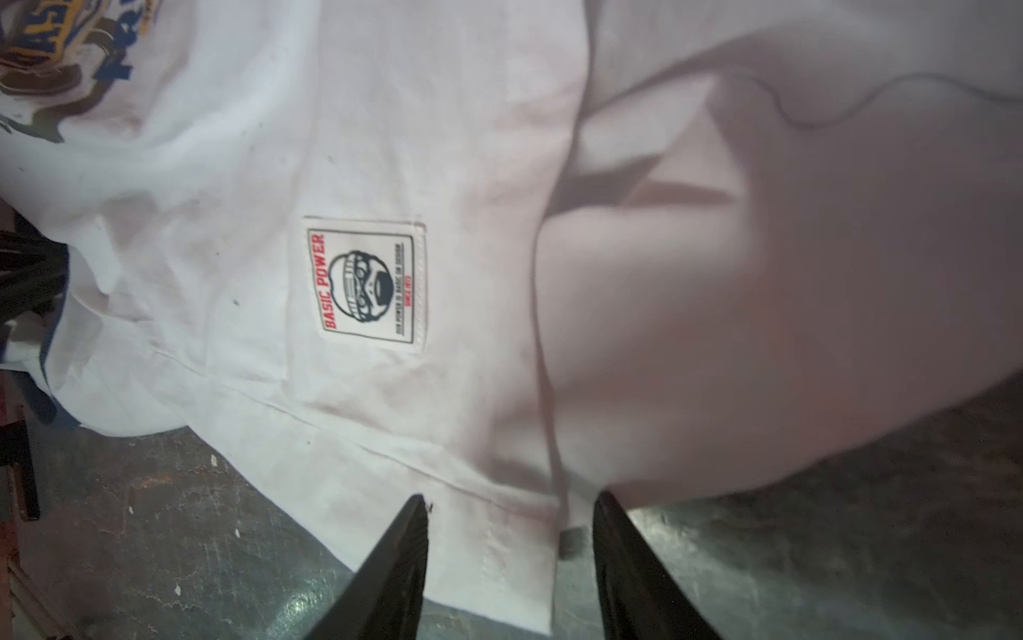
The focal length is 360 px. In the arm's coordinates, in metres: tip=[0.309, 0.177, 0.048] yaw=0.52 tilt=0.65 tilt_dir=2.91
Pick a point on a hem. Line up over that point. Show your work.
Hem: at (498, 559)
Spot straight below the gripper: (547, 465)
Gap right in the picture ≈ -0.010 m
Gap up in the picture ≈ -0.023 m
Picture right, in the arm's axes = (cos(yaw), sin(yaw)) = (cos(0.52), sin(0.52)) = (0.868, 0.497)
Picture up, in the arm's axes = (-sin(yaw), cos(yaw)) = (-0.497, 0.868)
Move = gap right · picture right + gap up · picture up = -0.010 · (0.868, 0.497) + (-0.023) · (-0.497, 0.868) = (0.003, -0.025) m
Target = tip + move = (0.309, 0.177) + (0.003, -0.025) = (0.312, 0.152) m
Length of the move = √(0.003² + (-0.025)²) = 0.025 m
Lined up before the move (within 0.02 m)? 0.025 ≥ 0.02, so no
